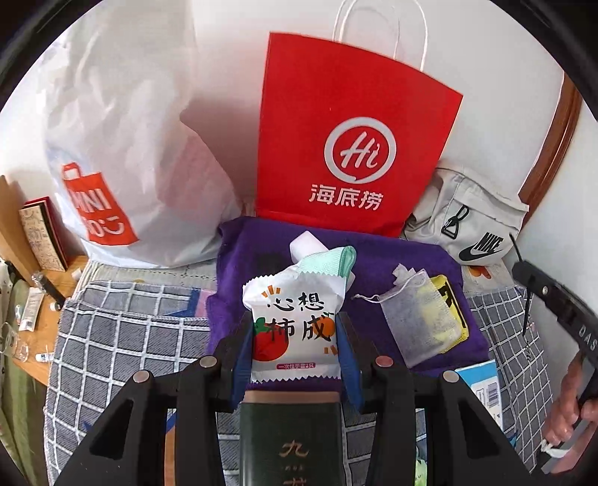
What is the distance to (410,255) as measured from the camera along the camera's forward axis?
0.33 meters

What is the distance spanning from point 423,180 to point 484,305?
0.907ft

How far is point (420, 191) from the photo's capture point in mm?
275

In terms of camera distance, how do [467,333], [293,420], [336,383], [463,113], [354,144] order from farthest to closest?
[463,113]
[467,333]
[354,144]
[336,383]
[293,420]

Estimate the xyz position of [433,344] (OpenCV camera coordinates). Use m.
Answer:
(0.175, 0.108, 0.240)

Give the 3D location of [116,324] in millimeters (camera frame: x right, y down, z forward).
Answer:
(-215, 78, 206)

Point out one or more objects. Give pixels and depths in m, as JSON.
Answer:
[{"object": "packet", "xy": [295, 329], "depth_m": 0.108}]

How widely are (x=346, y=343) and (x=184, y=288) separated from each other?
23.0 centimetres

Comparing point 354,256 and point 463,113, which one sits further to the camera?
point 463,113

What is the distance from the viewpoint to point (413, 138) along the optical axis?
21.3cm

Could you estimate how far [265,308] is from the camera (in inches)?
4.63

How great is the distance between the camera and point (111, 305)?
0.22m

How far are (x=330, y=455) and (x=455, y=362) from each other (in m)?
0.22

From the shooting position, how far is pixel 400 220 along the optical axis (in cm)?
31.3

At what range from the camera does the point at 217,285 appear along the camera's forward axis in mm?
248

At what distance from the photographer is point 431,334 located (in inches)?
9.69

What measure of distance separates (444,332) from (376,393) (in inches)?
9.65

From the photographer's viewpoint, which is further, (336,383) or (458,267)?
(458,267)
